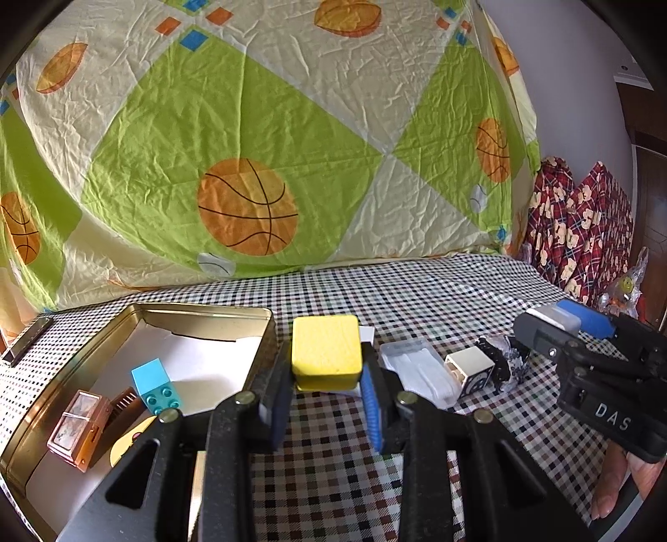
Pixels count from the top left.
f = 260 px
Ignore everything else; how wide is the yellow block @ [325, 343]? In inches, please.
1.1 in
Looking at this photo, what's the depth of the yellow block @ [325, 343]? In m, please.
0.106 m
